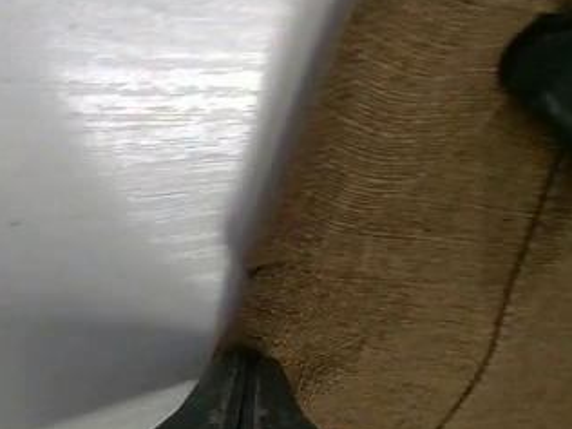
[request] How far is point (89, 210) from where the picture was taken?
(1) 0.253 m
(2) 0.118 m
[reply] (2) 0.118 m
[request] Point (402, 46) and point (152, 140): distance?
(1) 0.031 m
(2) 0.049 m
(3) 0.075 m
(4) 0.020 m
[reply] (2) 0.049 m
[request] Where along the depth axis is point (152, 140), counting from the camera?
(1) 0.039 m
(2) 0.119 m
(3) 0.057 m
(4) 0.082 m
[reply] (2) 0.119 m
